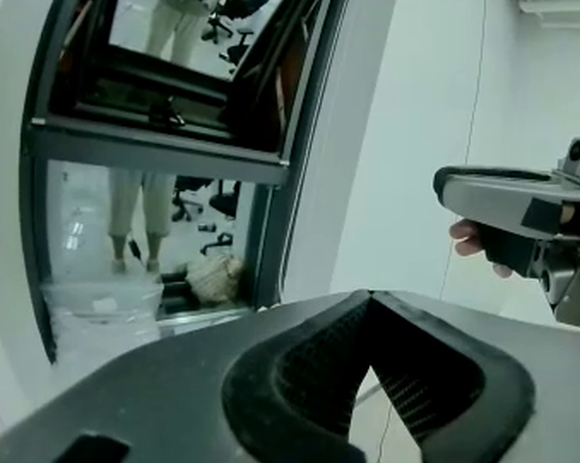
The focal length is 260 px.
### Which is farther away in this picture, the point at (526, 183) or the point at (462, 296)?
the point at (462, 296)

### Which is farther away in this picture, the point at (416, 89) or the point at (517, 67)?
the point at (517, 67)

### Which is farther away in this picture, the point at (240, 214) or the point at (450, 76)?
the point at (240, 214)

